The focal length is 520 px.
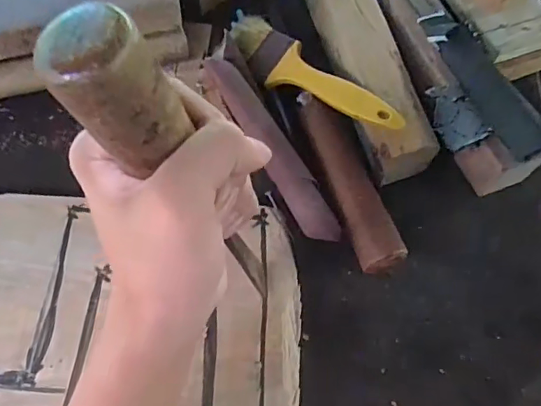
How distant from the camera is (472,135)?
37.8 cm

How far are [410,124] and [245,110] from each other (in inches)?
4.76

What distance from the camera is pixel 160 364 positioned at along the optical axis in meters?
0.21

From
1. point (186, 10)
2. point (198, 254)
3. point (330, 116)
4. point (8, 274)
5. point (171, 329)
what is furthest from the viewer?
point (186, 10)

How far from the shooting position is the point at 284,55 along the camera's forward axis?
413 millimetres

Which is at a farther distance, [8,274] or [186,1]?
[186,1]

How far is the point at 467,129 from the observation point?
380mm

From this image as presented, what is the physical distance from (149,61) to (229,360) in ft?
0.72

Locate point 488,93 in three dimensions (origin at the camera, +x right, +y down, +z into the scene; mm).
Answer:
(159, -80, 377)

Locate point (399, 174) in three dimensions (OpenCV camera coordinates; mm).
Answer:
(95, -21, 380)

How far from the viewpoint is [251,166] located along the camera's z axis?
199 millimetres

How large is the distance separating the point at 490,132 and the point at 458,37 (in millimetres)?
79

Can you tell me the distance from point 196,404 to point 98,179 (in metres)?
0.17

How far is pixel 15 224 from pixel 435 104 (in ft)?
1.03

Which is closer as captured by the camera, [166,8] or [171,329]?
[171,329]

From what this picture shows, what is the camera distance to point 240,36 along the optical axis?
1.437 ft

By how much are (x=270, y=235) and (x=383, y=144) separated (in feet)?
0.34

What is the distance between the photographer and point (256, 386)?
31.9cm

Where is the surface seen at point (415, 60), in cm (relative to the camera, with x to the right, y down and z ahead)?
(11.5, -11.3, 41.0)

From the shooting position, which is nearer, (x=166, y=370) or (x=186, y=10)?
(x=166, y=370)

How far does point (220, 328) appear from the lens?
0.33 meters

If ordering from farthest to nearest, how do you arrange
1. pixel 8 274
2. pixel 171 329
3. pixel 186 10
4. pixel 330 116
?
1. pixel 186 10
2. pixel 330 116
3. pixel 8 274
4. pixel 171 329

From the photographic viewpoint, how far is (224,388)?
1.044 feet
